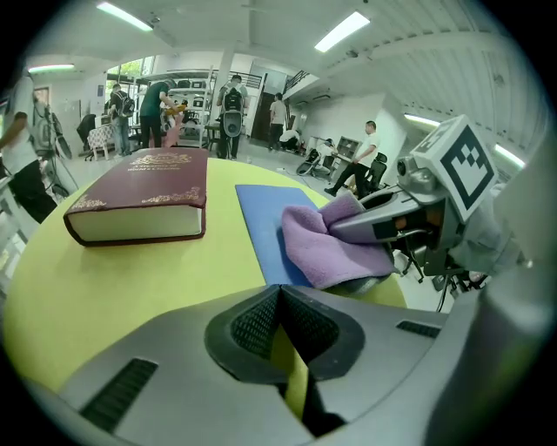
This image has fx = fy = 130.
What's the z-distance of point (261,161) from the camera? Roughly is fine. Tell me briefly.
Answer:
Point (261,161) is at a depth of 128 inches.
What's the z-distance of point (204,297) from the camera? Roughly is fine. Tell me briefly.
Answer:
Point (204,297) is at a depth of 4 inches.
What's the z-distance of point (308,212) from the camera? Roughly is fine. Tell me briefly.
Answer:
Point (308,212) is at a depth of 6 inches.
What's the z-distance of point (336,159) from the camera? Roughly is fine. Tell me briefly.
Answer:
Point (336,159) is at a depth of 134 inches.
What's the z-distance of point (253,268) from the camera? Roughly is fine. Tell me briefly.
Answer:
Point (253,268) is at a depth of 5 inches.
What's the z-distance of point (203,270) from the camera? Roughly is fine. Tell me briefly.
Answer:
Point (203,270) is at a depth of 4 inches.
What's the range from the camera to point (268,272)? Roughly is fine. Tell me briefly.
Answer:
The camera is separated from point (268,272) by 5 inches.
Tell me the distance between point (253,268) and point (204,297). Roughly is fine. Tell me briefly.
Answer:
The actual distance between point (253,268) and point (204,297) is close to 2 inches.
